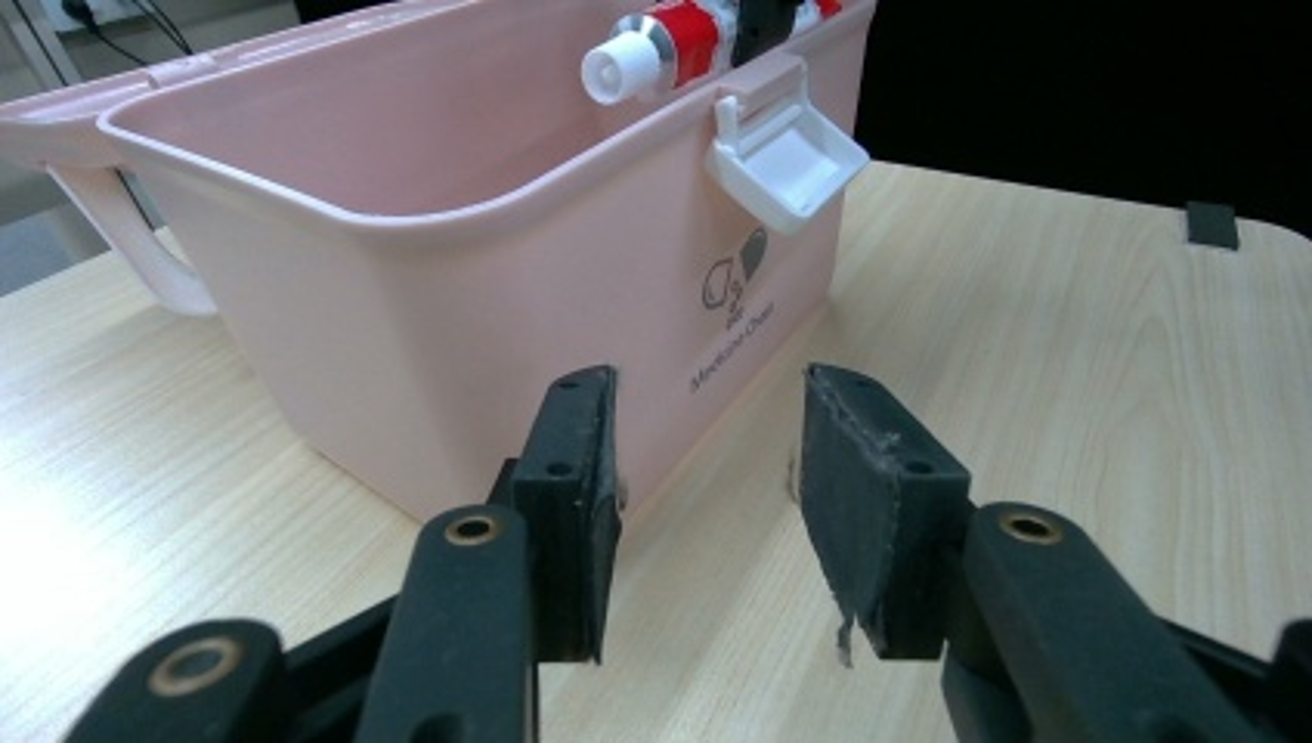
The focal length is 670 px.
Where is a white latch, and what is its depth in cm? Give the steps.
Pixel: (784, 162)
Edges: (741, 96), (819, 207)
Size in pixels = √((819 − 741)² + (207 − 96)²) = 136 px
Real size ≈ 3.4 cm
Distance = focal length × real size ÷ size in pixels = 670 × 3.4 ÷ 136 = 16.8 cm
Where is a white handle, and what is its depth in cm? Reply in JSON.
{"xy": [94, 184], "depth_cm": 25.5}
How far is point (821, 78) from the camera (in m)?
0.22
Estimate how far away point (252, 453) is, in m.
0.26
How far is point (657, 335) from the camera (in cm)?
18.9
